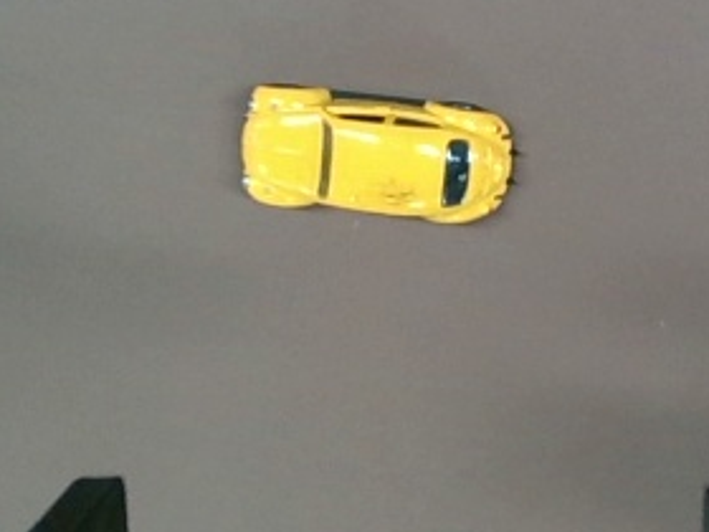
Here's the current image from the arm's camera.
The true width of the yellow beetle car is 4.5 cm.
From one end to the other, the yellow beetle car is roughly 10.4 cm.
Measured from the camera, the yellow beetle car is 36.9 cm away.
